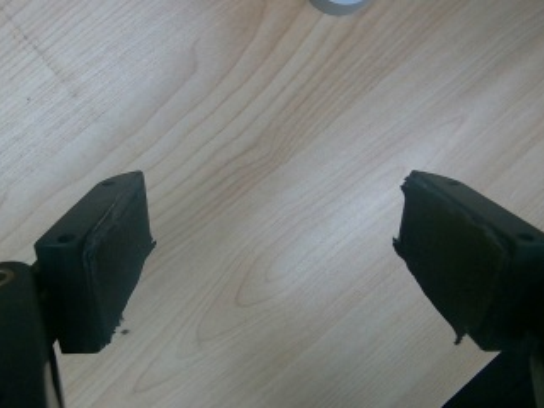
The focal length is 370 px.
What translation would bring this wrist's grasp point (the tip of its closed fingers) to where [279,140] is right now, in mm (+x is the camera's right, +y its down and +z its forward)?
(6, -32, 105)

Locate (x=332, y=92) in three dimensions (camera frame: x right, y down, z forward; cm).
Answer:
(3.5, -6.5, 21.7)

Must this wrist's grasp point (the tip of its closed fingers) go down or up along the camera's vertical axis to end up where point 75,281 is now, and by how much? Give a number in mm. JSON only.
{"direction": "down", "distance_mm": 19}

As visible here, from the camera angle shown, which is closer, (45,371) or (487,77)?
(45,371)

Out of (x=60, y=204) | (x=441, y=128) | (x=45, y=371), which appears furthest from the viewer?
(x=441, y=128)

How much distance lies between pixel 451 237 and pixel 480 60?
0.19m

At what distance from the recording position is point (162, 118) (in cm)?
20.4

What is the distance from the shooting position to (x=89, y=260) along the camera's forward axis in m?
0.07

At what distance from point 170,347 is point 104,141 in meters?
0.12

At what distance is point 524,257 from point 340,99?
0.16m

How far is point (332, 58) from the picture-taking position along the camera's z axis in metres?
0.22

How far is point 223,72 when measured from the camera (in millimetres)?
208

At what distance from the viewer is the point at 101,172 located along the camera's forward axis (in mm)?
199

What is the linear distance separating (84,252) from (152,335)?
6.06 inches

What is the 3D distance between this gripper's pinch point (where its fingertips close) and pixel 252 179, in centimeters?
10.4

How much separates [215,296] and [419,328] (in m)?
0.12

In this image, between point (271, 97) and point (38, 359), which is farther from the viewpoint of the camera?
point (271, 97)

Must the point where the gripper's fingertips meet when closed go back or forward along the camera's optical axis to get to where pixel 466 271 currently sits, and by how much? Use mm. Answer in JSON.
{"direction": "back", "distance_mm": 26}

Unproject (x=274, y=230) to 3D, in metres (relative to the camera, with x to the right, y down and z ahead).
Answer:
(0.001, 0.015, 0.213)

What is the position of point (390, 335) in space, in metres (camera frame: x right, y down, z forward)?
(0.070, 0.078, 0.223)

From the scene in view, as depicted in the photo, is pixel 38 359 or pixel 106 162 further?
pixel 106 162

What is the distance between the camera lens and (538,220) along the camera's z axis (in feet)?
0.78

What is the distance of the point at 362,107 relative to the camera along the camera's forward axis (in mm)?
220

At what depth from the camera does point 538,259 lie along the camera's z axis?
0.232 ft

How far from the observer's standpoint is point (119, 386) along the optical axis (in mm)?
201

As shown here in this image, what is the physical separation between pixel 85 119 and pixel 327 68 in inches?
5.51

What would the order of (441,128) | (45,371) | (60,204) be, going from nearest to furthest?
(45,371)
(60,204)
(441,128)
